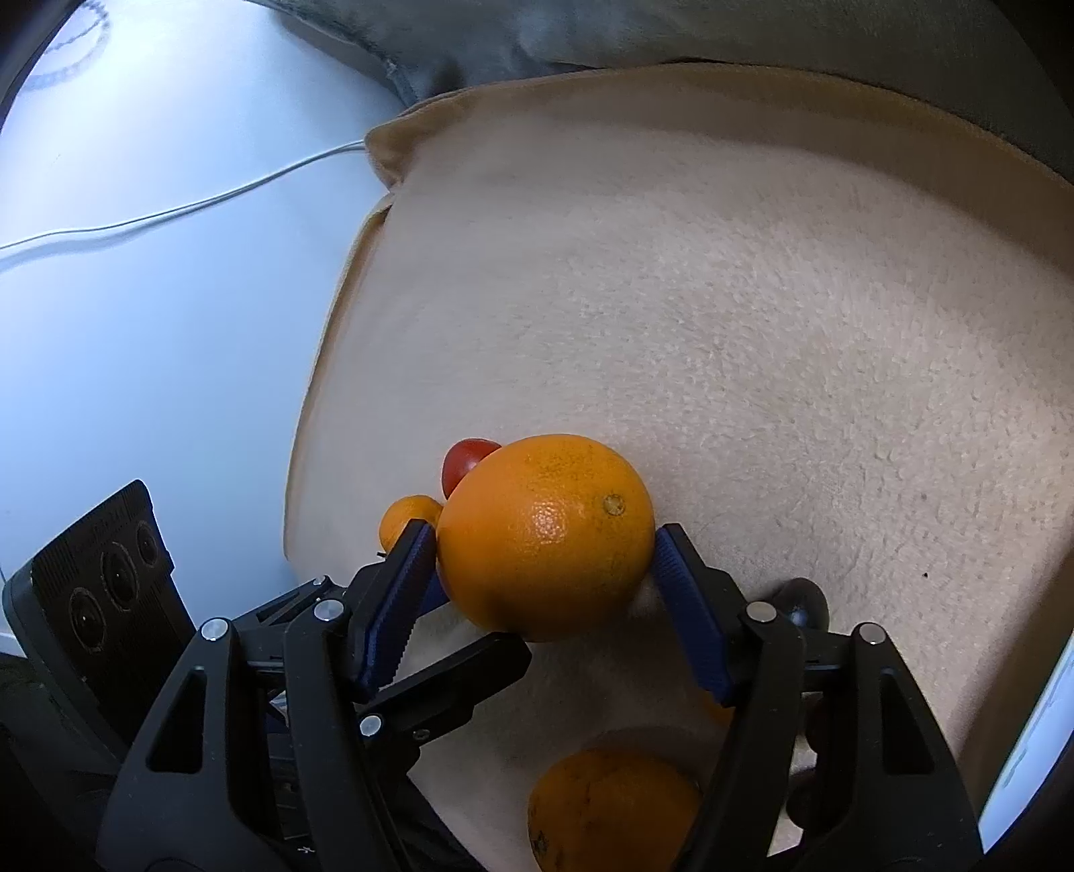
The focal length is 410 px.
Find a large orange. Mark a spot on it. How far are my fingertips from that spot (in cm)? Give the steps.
Where the fingertips would meet: pixel (544, 538), depth ≈ 12.9 cm
Large orange: pixel (544, 537), depth ≈ 9.6 cm
Ahead = object depth - fingertip depth = 9.6 - 12.9 = -3.3 cm
Right of the fingertips ≈ 0.0 cm
Down from the fingertips ≈ -0.9 cm
Total distance = √(ahead² + right² + down²) = √((-3.3)² + 0.0² + (-0.9)²) = 3.4 cm
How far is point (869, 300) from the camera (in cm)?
9.0
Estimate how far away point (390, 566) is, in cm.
9.1
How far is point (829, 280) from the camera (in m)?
0.098
